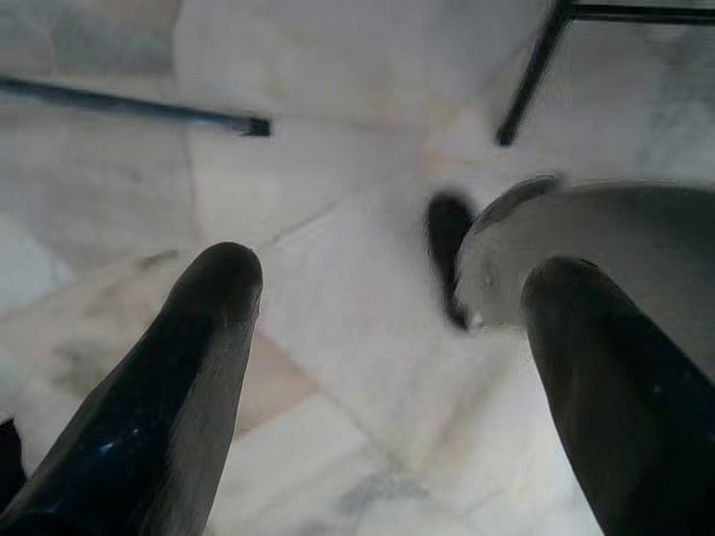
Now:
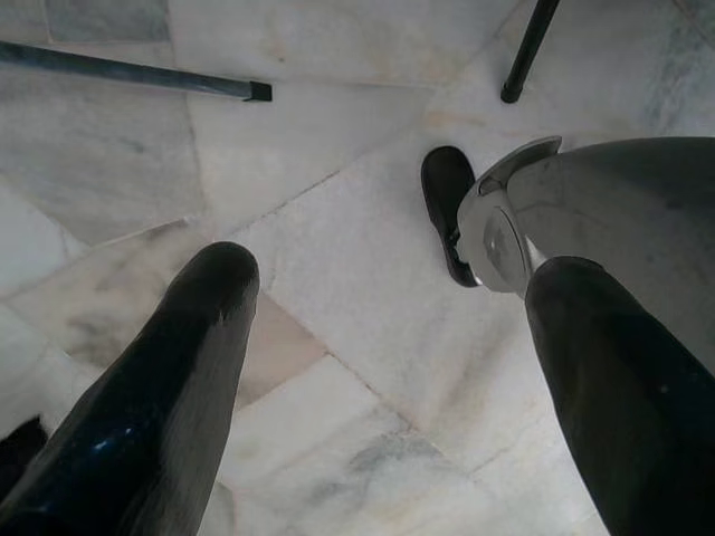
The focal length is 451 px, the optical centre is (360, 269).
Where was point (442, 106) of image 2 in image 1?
[439, 147]
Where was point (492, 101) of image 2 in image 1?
[487, 144]
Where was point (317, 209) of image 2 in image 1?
[312, 244]
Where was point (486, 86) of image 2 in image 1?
[481, 130]
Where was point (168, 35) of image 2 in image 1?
[172, 71]
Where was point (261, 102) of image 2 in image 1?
[260, 137]
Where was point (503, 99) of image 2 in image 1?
[498, 143]
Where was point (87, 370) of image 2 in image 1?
[70, 400]
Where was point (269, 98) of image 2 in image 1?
[267, 134]
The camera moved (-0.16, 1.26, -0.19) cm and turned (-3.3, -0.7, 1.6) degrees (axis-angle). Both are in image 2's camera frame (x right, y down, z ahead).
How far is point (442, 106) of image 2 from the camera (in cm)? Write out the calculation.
Match in image 1: (439, 147)
Lens distortion: small
Without the rotation = (439, 147) rotated by (3.3, 0.7, -1.6) degrees = (442, 116)
Shift in y = 116 − 106 = 10 px
Pixels from centre = 116 − 269 = -153 px
Depth = (focal length × move down − pixels from centre × move ahead) ÷ shift = (451 × 1.26 − (-153) × (-0.19)) ÷ 10 = (568.26 − 29.07) ÷ 10 = 539.19 ÷ 10 = 53.9 cm
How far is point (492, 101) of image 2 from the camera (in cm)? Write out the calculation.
Match in image 1: (487, 144)
Lens distortion: small
Without the rotation = (487, 144) rotated by (3.3, 0.7, -1.6) degrees = (491, 111)
Shift in y = 111 − 101 = 10 px
Pixels from centre = 111 − 269 = -158 px
Depth = (focal length × move down − pixels from centre × move ahead) ÷ shift = (451 × 1.26 − (-158) × (-0.19)) ÷ 10 = (568.26 − 30.02) ÷ 10 = 538.24 ÷ 10 = 53.8 cm
